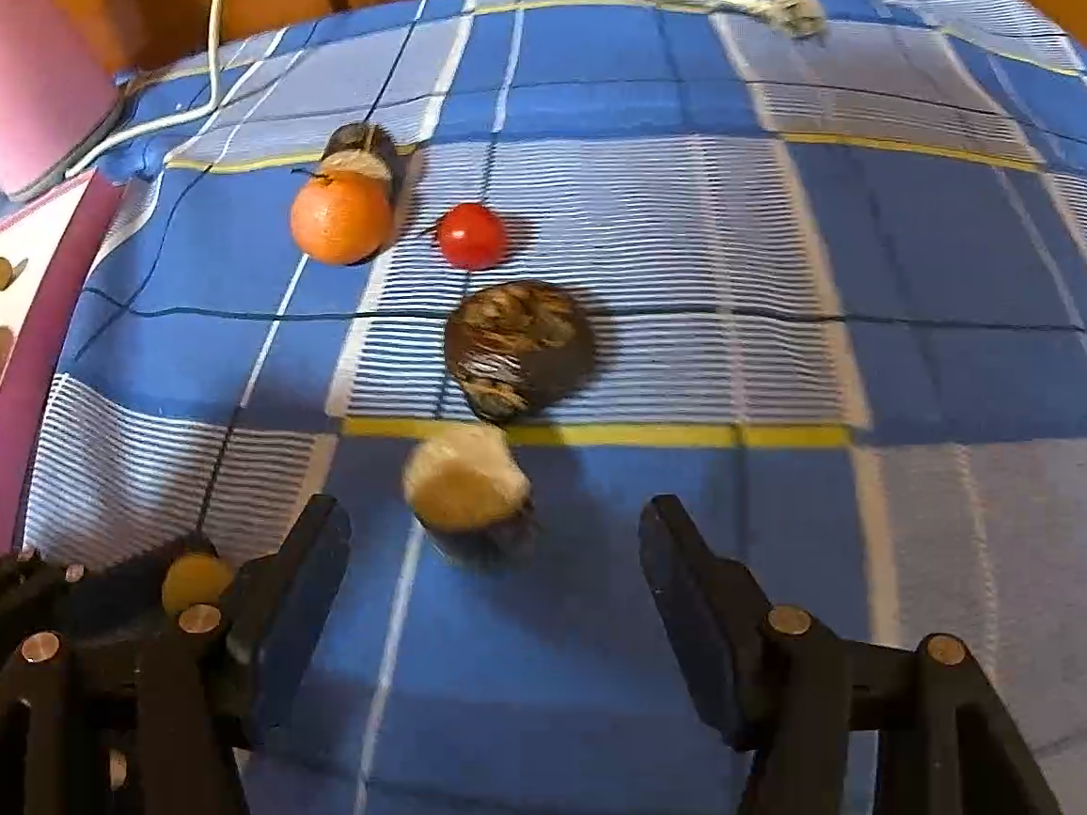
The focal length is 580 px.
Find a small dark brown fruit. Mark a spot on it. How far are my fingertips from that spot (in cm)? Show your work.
Where the fingertips would meet: pixel (498, 507), depth ≈ 12.9 cm
Small dark brown fruit: pixel (517, 343), depth ≈ 16.8 cm
Forward = object depth - fingertip depth = 16.8 - 12.9 = 3.9 cm
Right of the fingertips ≈ 0.6 cm
Down from the fingertips ≈ -3.8 cm
Straight-line distance = sqrt(forward^2 + right^2 + down^2) = sqrt(3.9^2 + 0.6^2 + (-3.8)^2) = 5.5 cm
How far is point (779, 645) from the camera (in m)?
0.067
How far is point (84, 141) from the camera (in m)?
0.368
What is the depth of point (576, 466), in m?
0.166
